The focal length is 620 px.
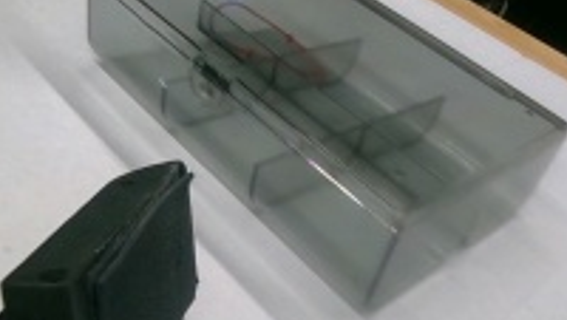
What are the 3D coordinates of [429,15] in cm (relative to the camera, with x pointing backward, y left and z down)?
(-45.4, -11.0, -10.8)

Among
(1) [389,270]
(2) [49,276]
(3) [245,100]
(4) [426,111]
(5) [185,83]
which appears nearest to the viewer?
(2) [49,276]

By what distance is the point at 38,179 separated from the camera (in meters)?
0.233

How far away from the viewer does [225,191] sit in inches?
9.82

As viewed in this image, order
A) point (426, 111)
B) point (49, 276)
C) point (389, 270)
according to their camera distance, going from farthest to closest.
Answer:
point (426, 111), point (389, 270), point (49, 276)

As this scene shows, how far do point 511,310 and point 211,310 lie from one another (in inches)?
4.47

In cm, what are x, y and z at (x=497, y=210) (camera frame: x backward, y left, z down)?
(-24.7, -8.9, 2.1)

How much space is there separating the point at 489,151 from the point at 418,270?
9.6cm

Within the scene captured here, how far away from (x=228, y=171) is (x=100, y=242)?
0.549ft

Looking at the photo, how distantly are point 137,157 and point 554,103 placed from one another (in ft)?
0.876

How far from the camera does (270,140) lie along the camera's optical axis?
21.3 centimetres

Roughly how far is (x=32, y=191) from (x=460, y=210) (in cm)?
15.1

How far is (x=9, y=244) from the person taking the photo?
207 millimetres

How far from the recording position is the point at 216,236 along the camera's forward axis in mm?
228

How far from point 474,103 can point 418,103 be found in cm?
2.8

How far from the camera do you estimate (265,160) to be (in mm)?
221

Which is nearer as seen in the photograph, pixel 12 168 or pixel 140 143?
pixel 12 168

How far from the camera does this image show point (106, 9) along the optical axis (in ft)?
0.892

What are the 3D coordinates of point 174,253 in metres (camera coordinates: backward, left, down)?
(-0.096, 0.016, 0.014)

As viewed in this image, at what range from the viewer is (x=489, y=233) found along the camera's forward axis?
25.8cm

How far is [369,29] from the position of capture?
32.4 centimetres

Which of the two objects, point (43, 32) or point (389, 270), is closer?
point (389, 270)

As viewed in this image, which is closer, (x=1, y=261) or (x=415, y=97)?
(x=1, y=261)
